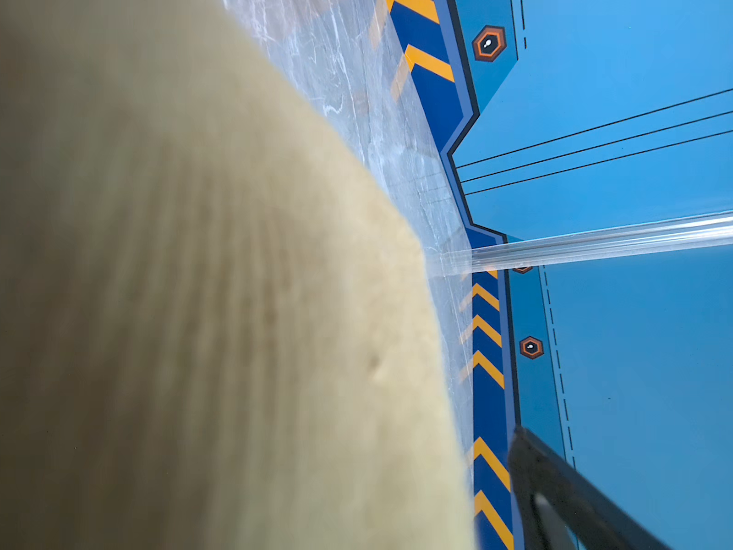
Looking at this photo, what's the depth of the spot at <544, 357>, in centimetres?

Approx. 63.9 cm.

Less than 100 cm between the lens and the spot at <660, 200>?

Yes.

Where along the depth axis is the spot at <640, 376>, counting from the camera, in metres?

Approx. 0.558 m.

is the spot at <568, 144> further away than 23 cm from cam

Yes.

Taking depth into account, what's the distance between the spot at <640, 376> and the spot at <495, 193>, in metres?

Approx. 0.401 m.

